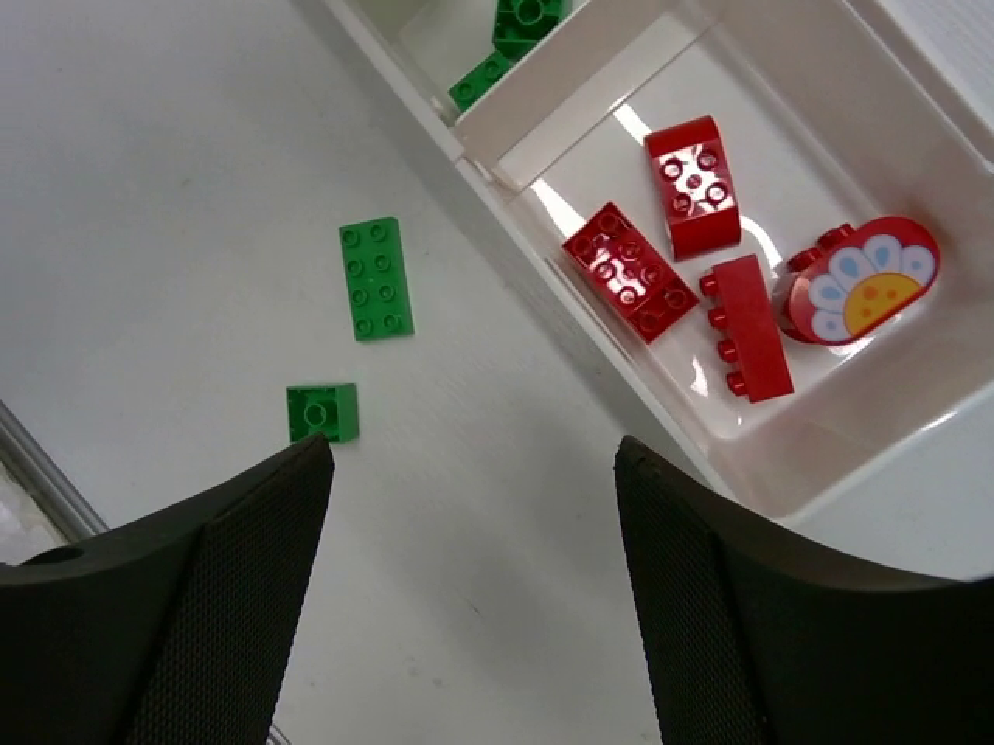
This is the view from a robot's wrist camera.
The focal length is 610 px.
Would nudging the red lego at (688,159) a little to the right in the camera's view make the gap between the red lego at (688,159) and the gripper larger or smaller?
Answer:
larger
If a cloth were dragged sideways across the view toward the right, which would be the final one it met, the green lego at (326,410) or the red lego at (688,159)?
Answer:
the red lego
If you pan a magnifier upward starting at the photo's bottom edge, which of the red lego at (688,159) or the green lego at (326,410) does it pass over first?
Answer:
the green lego
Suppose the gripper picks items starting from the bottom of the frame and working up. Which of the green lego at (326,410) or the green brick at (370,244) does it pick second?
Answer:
the green brick
